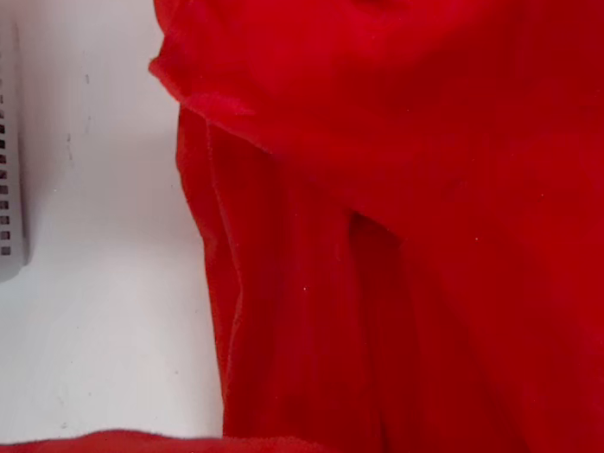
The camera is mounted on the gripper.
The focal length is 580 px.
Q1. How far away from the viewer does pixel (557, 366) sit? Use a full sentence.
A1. The distance from the camera to pixel (557, 366) is 0.207 meters.

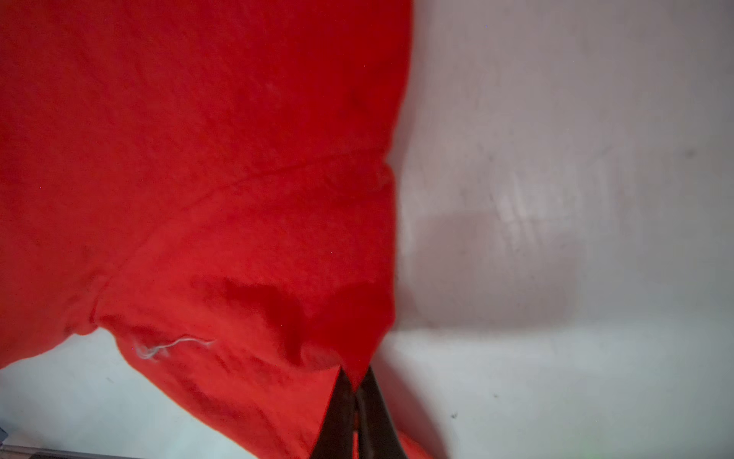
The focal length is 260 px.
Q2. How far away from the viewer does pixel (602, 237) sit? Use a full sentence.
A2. The distance from the camera to pixel (602, 237) is 0.072 meters.

